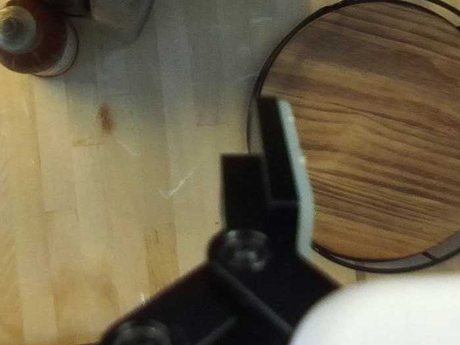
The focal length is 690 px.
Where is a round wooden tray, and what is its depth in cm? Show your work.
Pixel: (380, 71)
Edges: (346, 2), (444, 258)
Span in pixels = sqrt((444 - 346)^2 + (258 - 2)^2) = 274 px
Real span: about 24.7 cm
Depth = focal length * real span / span in pixels = 690 * 24.7 / 274 = 62.2 cm
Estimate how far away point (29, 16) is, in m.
0.46
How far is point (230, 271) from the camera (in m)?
0.10
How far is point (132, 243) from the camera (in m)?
0.62
